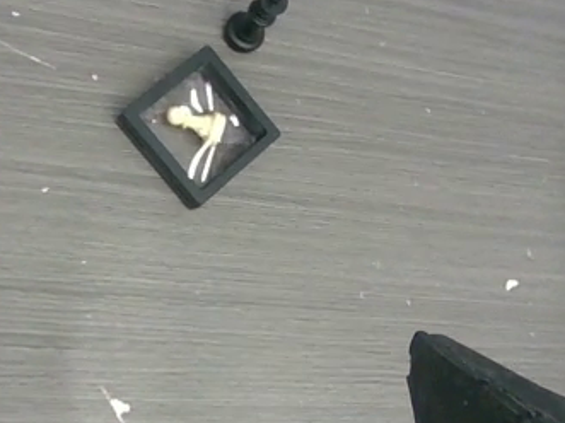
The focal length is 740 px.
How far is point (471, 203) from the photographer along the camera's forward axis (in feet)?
1.695

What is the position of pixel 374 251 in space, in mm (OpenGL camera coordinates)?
(58, -26, -480)

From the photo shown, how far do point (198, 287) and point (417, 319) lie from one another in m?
0.149

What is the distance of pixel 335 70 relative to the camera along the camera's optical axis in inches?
19.31

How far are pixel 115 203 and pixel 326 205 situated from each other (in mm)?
135

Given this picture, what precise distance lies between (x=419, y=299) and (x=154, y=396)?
0.185 metres

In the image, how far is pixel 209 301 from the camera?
43.0cm

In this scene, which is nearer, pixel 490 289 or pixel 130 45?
pixel 130 45

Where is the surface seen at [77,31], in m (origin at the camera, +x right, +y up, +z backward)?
(-0.120, 0.104, -0.424)

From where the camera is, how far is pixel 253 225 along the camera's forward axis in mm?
449

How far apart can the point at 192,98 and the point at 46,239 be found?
0.120 metres

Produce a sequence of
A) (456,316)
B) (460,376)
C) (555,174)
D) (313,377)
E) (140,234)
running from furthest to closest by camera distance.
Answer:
(555,174) → (456,316) → (313,377) → (140,234) → (460,376)

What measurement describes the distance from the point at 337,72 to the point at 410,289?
0.487 feet

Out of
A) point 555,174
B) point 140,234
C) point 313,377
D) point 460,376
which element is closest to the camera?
point 460,376

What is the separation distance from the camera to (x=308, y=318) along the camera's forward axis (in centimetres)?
45.4

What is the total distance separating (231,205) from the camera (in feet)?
1.461

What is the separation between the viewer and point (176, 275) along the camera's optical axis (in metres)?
0.424

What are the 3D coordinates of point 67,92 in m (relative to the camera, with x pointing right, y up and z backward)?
(-0.124, 0.068, -0.416)

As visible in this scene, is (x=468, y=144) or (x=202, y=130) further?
(x=468, y=144)

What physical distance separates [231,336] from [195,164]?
104mm

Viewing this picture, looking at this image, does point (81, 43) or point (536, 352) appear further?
point (536, 352)

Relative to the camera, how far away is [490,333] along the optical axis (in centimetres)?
50.7

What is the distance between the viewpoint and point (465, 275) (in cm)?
50.6
